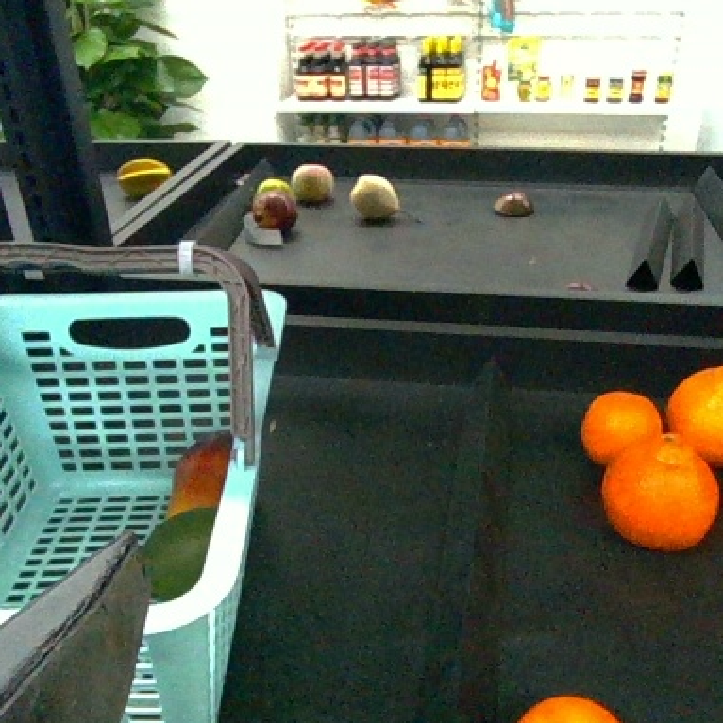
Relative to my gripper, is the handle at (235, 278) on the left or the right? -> left
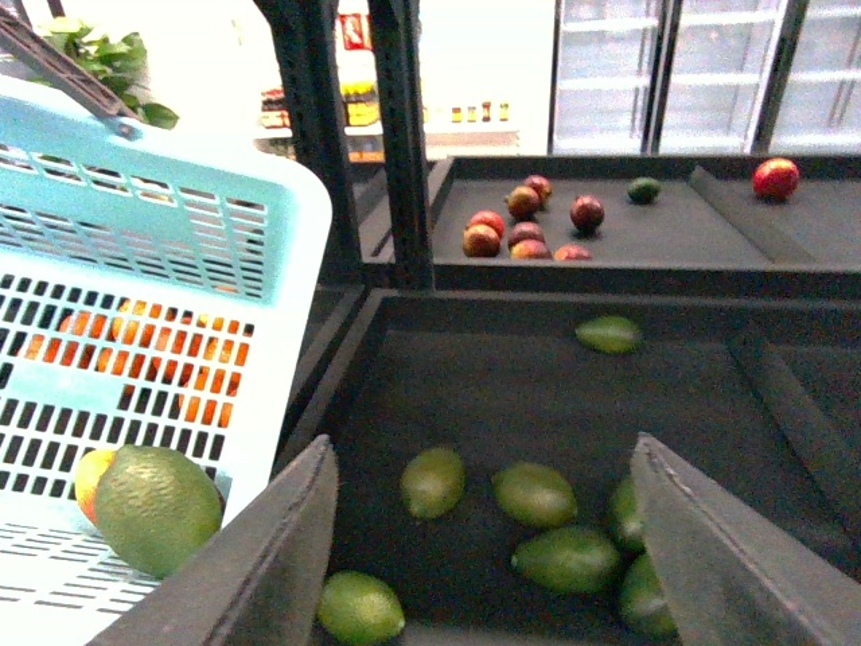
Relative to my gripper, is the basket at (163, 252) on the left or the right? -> left
